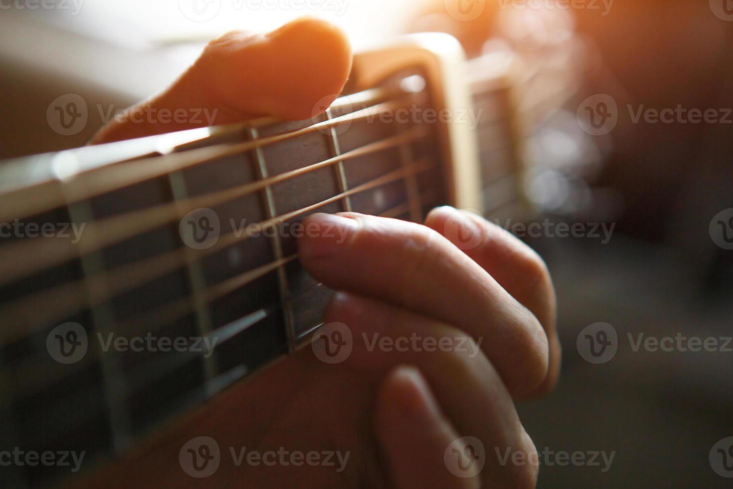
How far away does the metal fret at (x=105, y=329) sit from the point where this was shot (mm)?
Roughly 110 mm
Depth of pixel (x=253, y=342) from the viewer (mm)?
Roughly 127 mm
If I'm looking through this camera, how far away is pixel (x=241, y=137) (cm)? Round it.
Roughly 12 cm
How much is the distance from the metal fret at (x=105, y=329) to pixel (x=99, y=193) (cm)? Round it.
Roughly 2 cm
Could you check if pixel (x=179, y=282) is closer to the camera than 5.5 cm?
No
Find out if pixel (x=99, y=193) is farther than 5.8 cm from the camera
Yes
